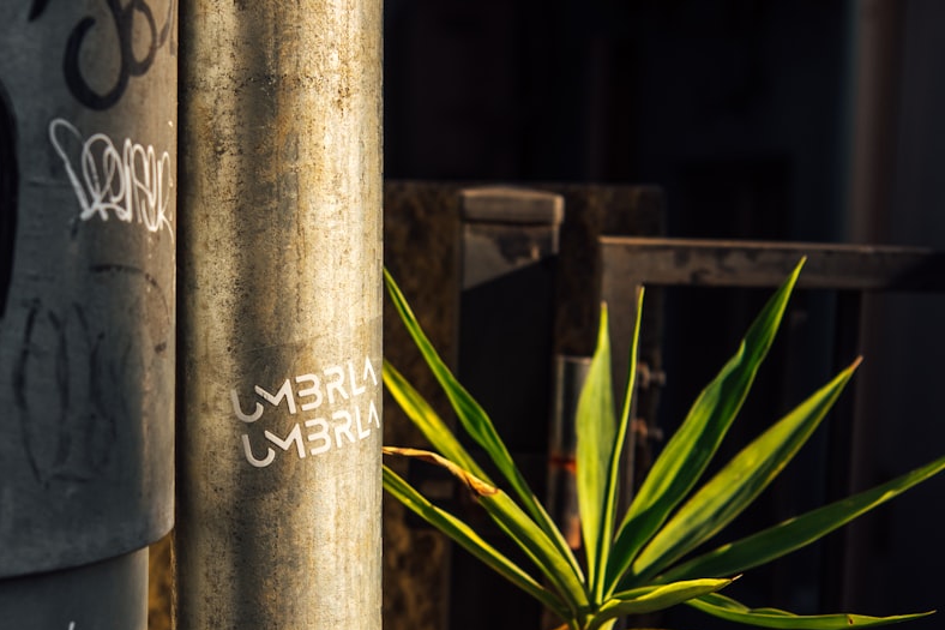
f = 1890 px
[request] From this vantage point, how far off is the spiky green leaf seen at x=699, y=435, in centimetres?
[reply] I'd say 165.0cm.
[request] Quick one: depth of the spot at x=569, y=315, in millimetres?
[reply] Roughly 1979mm.
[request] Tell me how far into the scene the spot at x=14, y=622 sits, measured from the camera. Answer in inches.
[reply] Looks like 52.0in.
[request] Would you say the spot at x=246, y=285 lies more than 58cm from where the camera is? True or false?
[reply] true
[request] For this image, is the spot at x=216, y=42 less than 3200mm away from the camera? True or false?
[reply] true
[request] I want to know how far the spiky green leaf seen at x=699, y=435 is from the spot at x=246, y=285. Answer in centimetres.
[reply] Best guess: 46.0cm.
